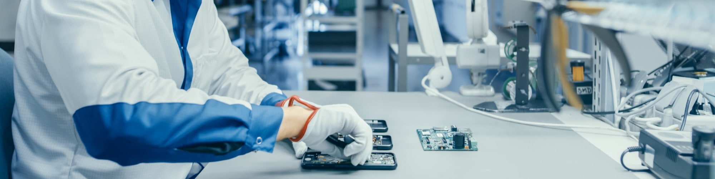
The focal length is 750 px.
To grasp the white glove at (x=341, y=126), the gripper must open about 10.4 cm.
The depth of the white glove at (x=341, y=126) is 117.8 cm.
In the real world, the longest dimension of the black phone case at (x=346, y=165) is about 15.3 cm.
